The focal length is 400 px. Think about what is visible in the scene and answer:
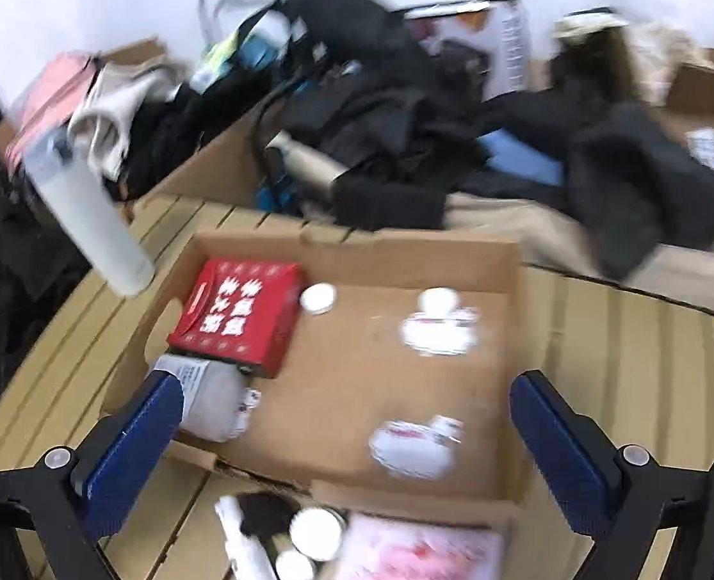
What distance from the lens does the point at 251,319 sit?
0.338m

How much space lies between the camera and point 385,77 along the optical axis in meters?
0.554

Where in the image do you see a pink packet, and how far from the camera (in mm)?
(418,570), 210 mm

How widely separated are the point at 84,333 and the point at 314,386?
0.318m

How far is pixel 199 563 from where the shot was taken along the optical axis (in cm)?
24.1

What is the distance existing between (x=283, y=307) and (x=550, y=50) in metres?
0.703

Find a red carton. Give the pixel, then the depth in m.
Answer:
(239, 314), 0.343 m

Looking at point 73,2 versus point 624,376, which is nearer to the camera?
point 624,376

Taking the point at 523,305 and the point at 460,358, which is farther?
the point at 460,358

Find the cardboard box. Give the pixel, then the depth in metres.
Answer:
[418, 253], 0.332 metres

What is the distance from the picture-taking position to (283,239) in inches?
13.83

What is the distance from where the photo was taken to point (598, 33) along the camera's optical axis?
40.6 cm

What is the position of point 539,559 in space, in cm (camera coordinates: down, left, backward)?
(19.6, -13.0, -21.1)

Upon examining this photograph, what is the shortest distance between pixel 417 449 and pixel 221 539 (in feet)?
0.567

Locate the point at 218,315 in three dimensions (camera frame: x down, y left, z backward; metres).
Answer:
(0.025, 0.127, -0.347)

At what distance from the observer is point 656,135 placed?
0.253 metres

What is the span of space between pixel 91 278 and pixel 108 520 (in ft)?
1.717

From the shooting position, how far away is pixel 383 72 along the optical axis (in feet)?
1.826

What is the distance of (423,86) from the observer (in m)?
0.581

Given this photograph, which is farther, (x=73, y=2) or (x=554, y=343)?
(x=73, y=2)
